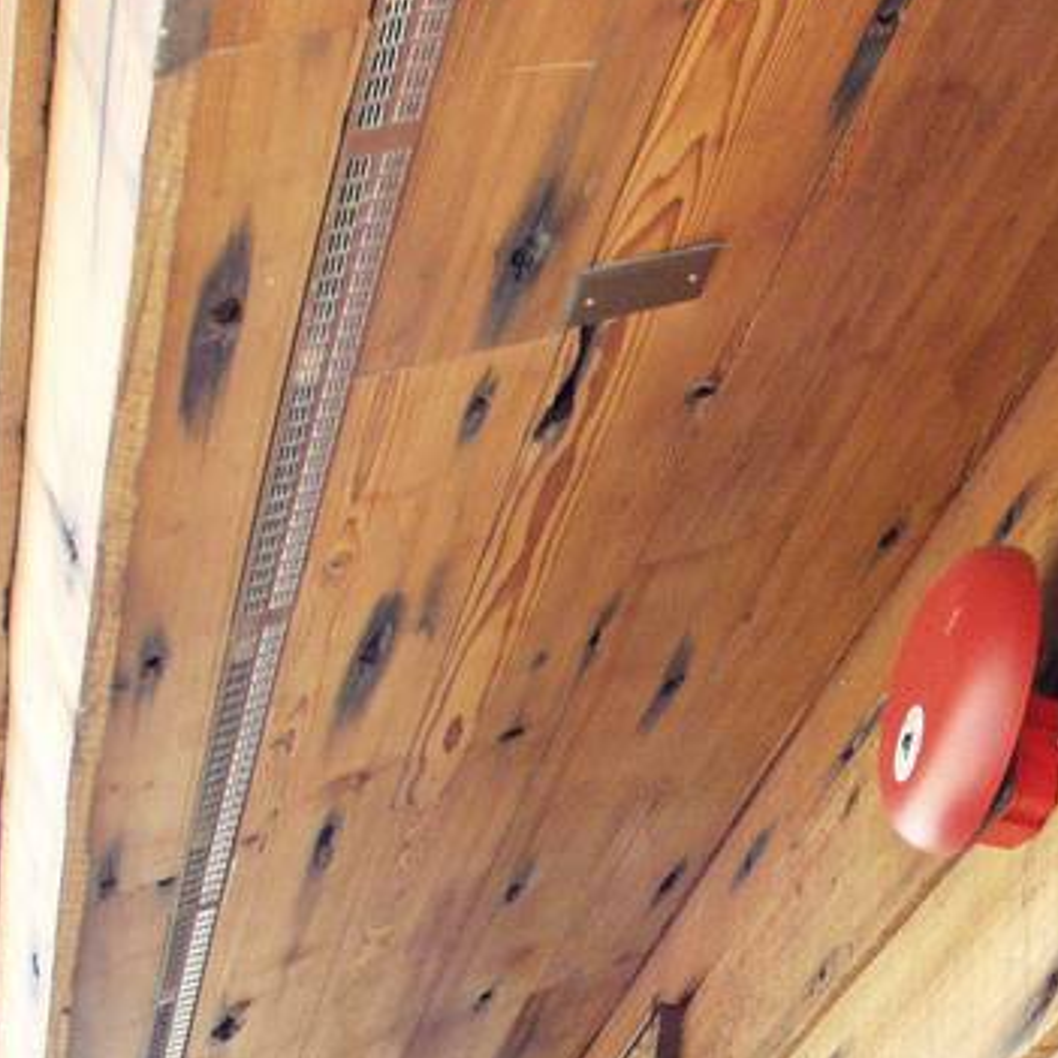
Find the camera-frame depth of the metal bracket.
Roughly 2.38m.
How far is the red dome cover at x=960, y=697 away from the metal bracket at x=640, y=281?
Roughly 0.35m.
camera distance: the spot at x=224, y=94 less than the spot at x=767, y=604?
Yes.
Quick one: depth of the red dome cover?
Roughly 2.34m.
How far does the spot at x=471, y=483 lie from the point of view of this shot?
Roughly 2.54m.
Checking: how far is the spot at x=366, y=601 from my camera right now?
Roughly 2.66m.
